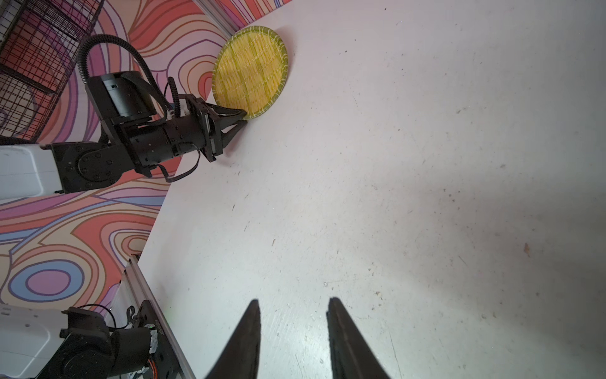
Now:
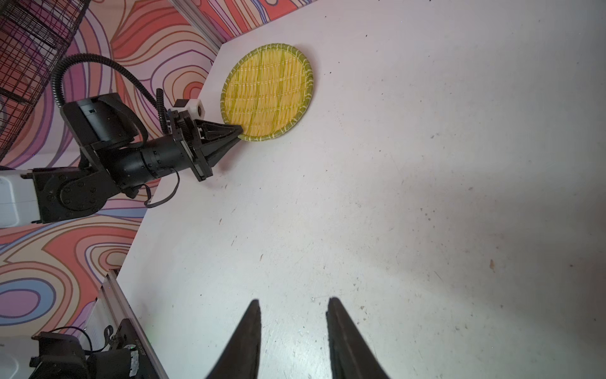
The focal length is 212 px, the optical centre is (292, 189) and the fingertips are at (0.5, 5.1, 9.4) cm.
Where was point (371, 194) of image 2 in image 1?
[388, 176]
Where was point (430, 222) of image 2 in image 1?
[455, 204]
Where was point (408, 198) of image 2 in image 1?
[430, 178]
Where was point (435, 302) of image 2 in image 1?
[458, 288]
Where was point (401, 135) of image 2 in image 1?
[422, 113]
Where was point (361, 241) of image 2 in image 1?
[377, 225]
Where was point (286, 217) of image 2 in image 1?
[298, 202]
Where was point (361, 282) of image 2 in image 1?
[376, 267]
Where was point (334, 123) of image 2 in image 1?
[349, 103]
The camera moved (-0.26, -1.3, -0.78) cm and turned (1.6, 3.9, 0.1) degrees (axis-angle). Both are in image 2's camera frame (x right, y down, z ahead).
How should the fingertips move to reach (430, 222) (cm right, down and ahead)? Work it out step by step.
Match in image 1: (455, 204)
Lens distortion: small
With the camera's turn undone = (455, 204) rotated by (-1.6, -3.9, -0.1) degrees = (434, 209)
Shift in y = 209 - 222 = -13 px
Pixels from centre = 209 - 189 = 20 px
Depth = (focal length * move down - pixels from centre * move ahead) / shift = (212 * (-1.3) - 20 * (-0.78)) / (-13) = (-275.6 - (-15.6)) / (-13) = -260 / (-13) = 20.0 cm
Right of the camera ≈ 13.1 cm
Down from the camera ≈ 2.9 cm
From the fingertips = (right, down, depth) - fingertips = (13.1, 2.9, 20.0) - (0.5, 5.1, 9.4) = (12.6, -2.2, 10.6) cm
Between the fingers? no
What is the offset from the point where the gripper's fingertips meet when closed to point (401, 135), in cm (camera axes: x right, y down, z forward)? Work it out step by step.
Match in image 1: (422, 113)
Lens distortion: small
With the camera's turn undone = (422, 113) rotated by (-1.6, -3.9, -0.1) degrees = (402, 122)
Shift in y = 122 - 135 = -13 px
Pixels from centre = 122 - 189 = -67 px
Depth = (focal length * move down - pixels from centre * move ahead) / shift = (212 * (-1.3) - (-67) * (-0.78)) / (-13) = (-275.6 - 52.26) / (-13) = -327.86 / (-13) = 25.2 cm
Right of the camera ≈ 12.9 cm
Down from the camera ≈ -5.9 cm
From the fingertips = (right, down, depth) - fingertips = (12.9, -5.9, 25.2) - (0.5, 5.1, 9.4) = (12.4, -11.0, 15.8) cm
Between the fingers? no
